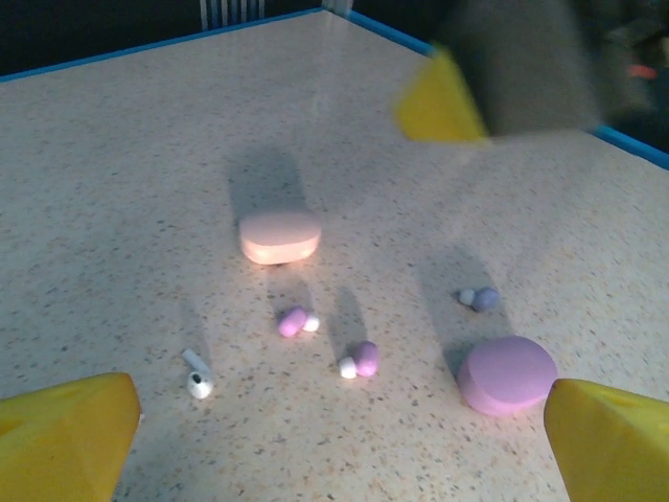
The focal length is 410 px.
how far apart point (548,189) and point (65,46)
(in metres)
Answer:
Approx. 0.556 meters
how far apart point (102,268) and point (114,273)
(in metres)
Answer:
Approx. 0.009 meters
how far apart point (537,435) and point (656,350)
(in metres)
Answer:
Approx. 0.138 meters
